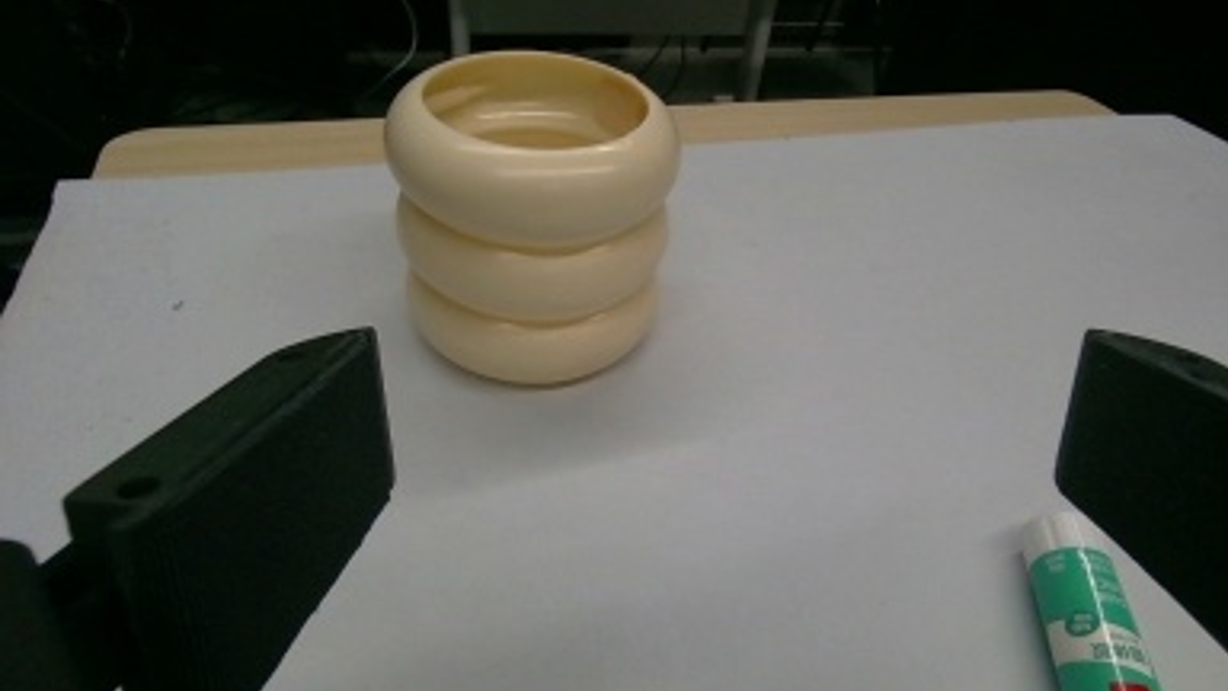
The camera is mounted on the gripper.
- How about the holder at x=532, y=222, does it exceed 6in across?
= no
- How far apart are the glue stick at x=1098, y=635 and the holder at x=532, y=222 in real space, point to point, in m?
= 0.210
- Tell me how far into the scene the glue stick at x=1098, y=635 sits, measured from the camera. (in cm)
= 20.3
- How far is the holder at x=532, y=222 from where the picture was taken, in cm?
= 21.7
